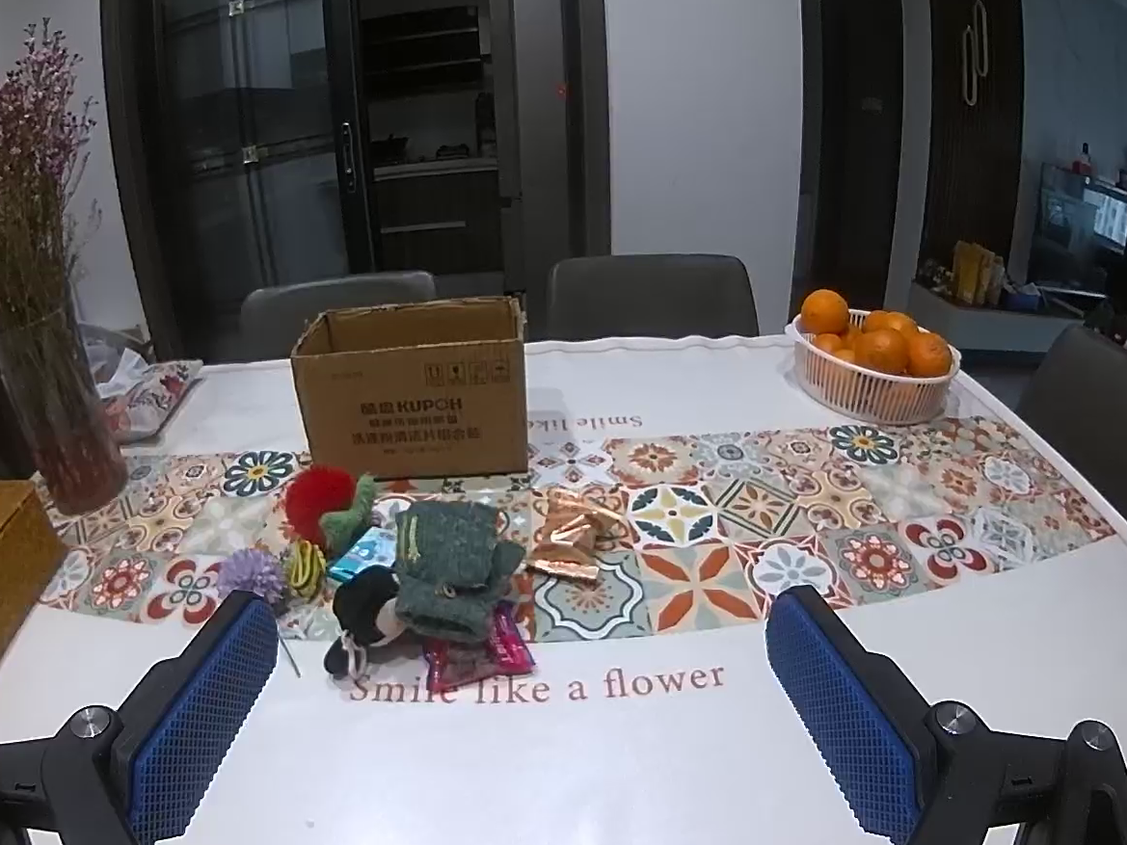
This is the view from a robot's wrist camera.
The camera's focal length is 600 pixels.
Determine whether the cardboard box at pixel (401, 389) is narrower than 0.1 m. Reply YES or NO. Answer: NO
What's the distance to the woven basket at pixel (877, 398) from the camera position in m? Answer: 0.652 m
